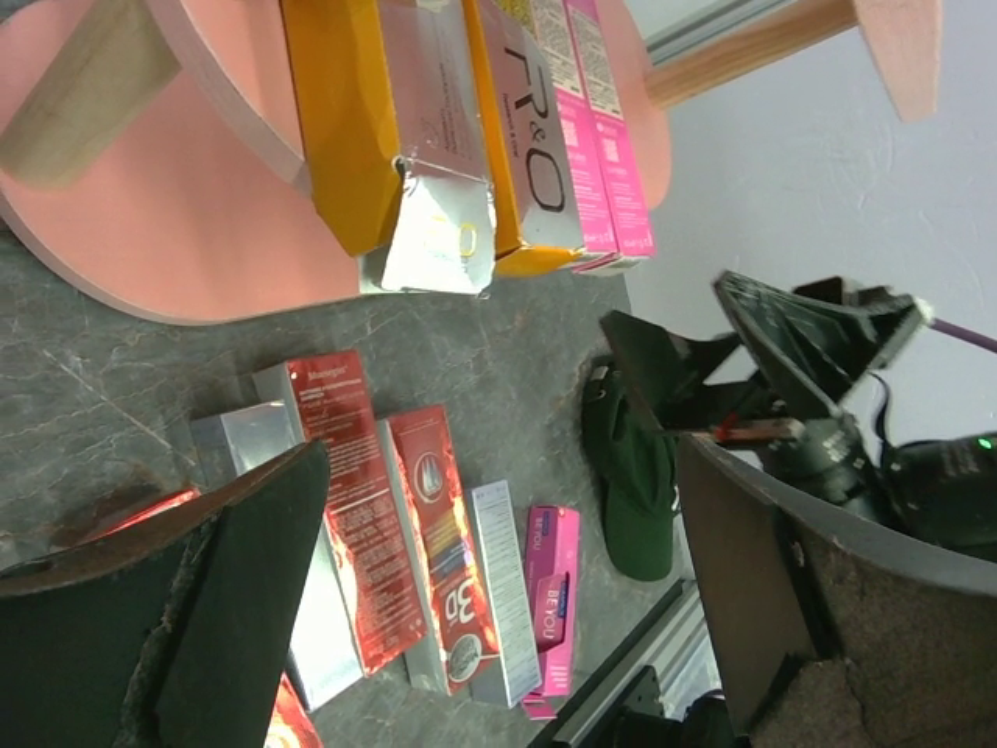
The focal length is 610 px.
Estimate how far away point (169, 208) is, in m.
0.324
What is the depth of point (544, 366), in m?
0.639
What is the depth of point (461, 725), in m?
0.466
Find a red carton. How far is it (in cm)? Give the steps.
Position in the image: (458, 647)
Edge pixels: (404, 414), (459, 689)
Span in pixels = √((459 − 404)² + (689 − 414)²) = 280 px
Real span ≈ 19.3 cm
Depth = focal length × real span ÷ span in pixels = 610 × 19.3 ÷ 280 = 42.0 cm
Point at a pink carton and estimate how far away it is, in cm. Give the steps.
Position in the image: (555, 525)
Edge pixels: (542, 717), (555, 507)
Span in pixels = √((555 − 542)² + (717 − 507)²) = 210 px
Real span ≈ 17.6 cm
Depth = focal length × real span ÷ span in pixels = 610 × 17.6 ÷ 210 = 51.1 cm
